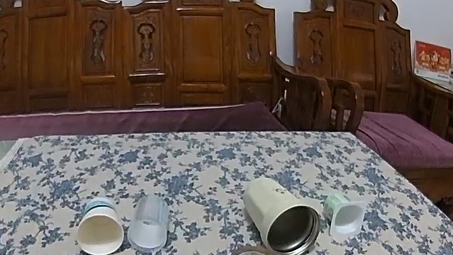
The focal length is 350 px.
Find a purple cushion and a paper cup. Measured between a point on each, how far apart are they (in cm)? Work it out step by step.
Purple cushion: at (403, 142), depth ≈ 117.4 cm
Paper cup: at (100, 233), depth ≈ 51.4 cm
Gap across the image ≈ 100.6 cm
Depth gap = 117.4 − 51.4 = 66.0 cm
Total distance = √(gap across the image² + depth gap²) = √(100.6² + 66.0²) = 120.3 cm
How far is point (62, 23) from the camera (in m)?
1.469
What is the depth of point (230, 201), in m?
0.666
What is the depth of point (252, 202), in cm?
56.7
